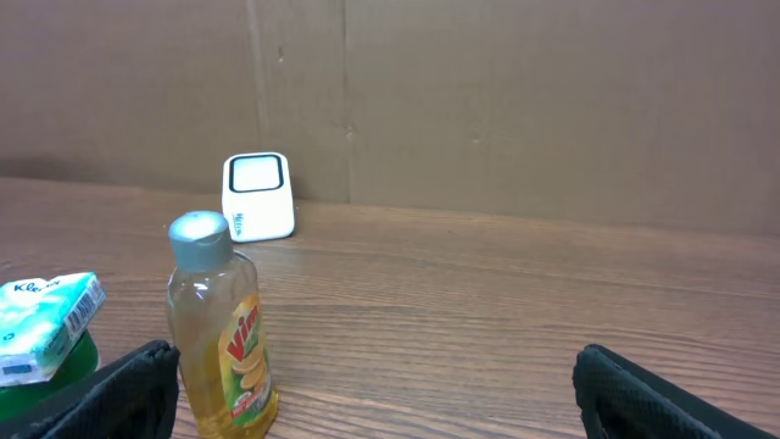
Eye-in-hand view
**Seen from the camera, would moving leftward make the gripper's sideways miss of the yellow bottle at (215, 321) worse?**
No.

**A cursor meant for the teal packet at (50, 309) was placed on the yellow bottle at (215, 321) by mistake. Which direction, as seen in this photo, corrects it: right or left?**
Left.

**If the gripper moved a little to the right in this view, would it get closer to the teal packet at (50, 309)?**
No.

